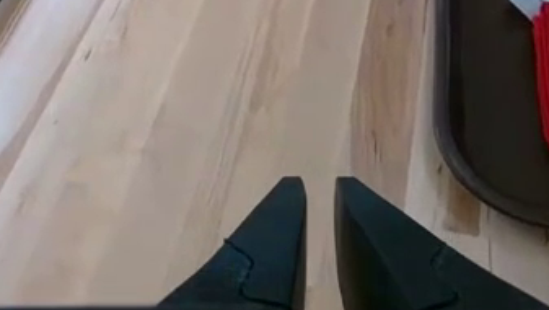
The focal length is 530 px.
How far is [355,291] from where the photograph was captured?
0.092 m

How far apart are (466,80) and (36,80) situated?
31.7 centimetres

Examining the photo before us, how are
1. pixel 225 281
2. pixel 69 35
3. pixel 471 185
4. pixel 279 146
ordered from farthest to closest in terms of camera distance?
pixel 69 35 > pixel 279 146 > pixel 471 185 > pixel 225 281

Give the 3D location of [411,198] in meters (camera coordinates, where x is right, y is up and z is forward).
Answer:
(0.083, -0.026, 0.322)

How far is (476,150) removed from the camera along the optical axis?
327 mm

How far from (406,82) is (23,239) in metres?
0.272

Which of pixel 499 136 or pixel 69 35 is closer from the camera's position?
pixel 499 136

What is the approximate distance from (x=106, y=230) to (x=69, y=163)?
60mm

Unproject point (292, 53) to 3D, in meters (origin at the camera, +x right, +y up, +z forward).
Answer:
(0.013, 0.075, 0.386)

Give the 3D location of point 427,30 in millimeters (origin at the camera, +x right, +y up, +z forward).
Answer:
(112, 92, 381)

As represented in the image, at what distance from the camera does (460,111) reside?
340 millimetres

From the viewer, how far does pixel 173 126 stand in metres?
0.368

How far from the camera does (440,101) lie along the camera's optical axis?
0.338 metres

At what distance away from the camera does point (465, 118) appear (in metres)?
0.339

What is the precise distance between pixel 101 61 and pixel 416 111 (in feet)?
0.781

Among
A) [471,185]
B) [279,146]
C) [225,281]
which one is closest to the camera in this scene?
[225,281]

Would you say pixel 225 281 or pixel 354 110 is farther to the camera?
pixel 354 110

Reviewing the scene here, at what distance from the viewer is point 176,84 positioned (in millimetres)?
385

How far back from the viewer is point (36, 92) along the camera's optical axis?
397 mm

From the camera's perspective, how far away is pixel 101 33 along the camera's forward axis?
41.8cm

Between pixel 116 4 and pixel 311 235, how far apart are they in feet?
0.846

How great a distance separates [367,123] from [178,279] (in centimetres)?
15.5
